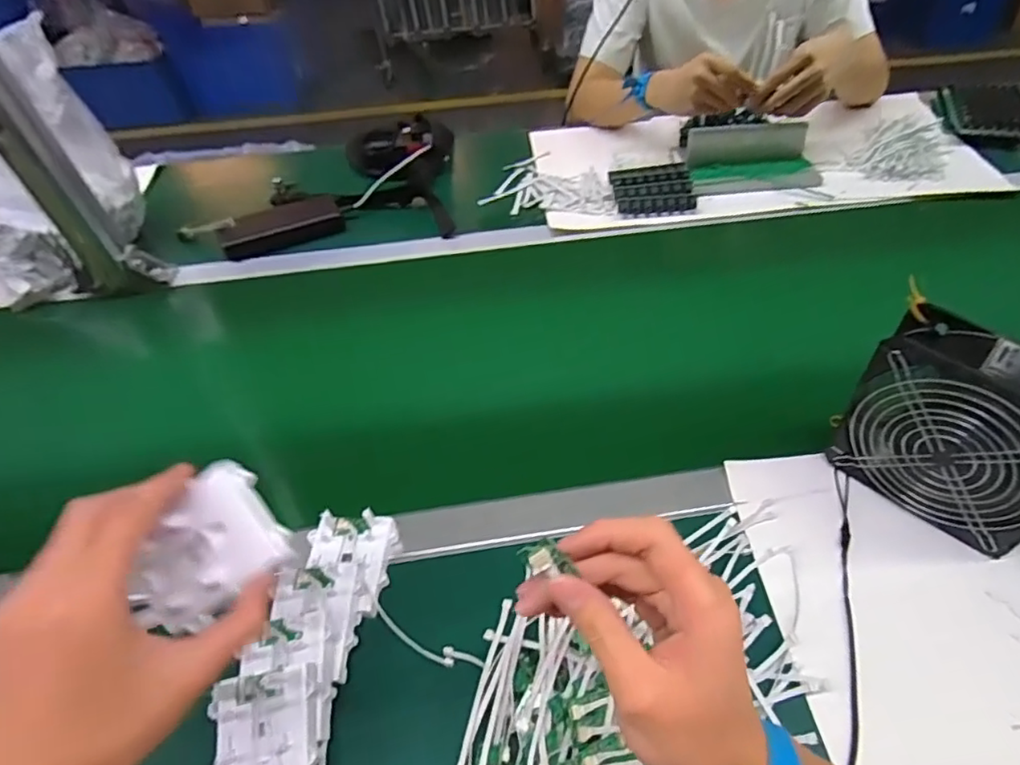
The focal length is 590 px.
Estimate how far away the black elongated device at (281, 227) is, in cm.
82.4
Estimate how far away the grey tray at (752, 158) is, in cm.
88.2
